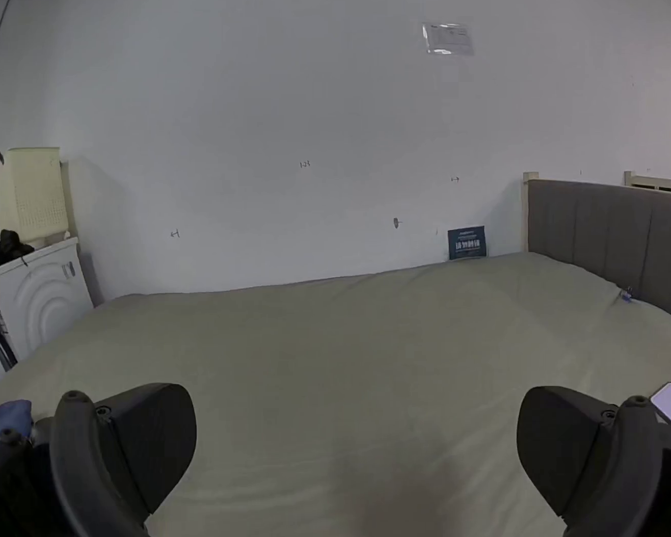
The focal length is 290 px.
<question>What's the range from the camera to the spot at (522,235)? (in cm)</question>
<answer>112 centimetres</answer>
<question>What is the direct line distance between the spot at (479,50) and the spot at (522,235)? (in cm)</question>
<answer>87 centimetres</answer>
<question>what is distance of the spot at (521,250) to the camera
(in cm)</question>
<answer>115 centimetres</answer>
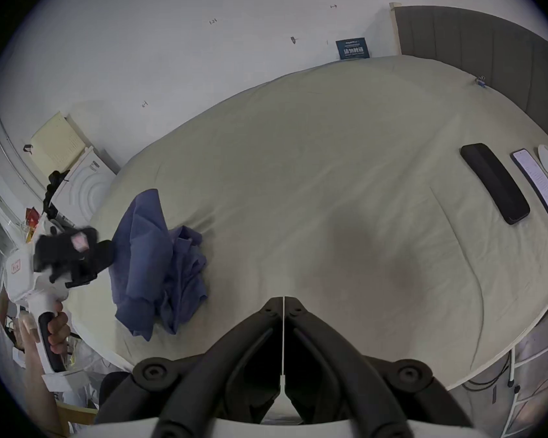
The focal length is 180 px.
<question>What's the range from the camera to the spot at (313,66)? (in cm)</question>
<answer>77 centimetres</answer>
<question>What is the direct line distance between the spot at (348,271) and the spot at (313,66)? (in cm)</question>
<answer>108 centimetres</answer>
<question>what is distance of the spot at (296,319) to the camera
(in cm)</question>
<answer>8 centimetres</answer>
